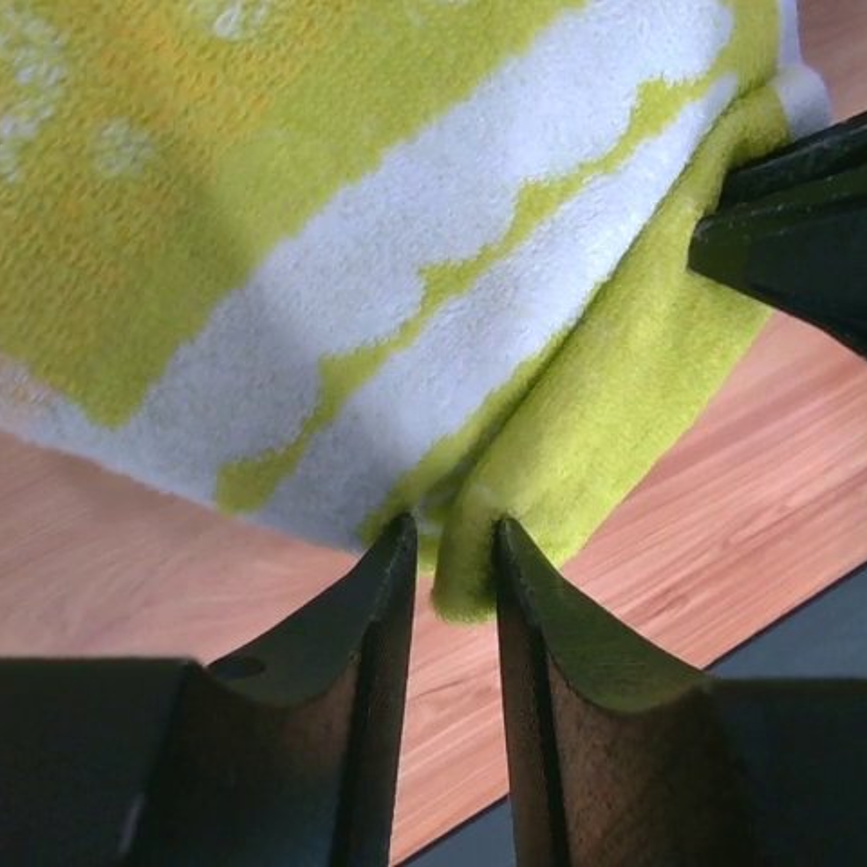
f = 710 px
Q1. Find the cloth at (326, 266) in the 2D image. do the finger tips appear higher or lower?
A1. lower

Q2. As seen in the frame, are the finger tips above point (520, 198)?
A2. no

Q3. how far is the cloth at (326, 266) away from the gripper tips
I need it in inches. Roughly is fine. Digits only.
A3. 3

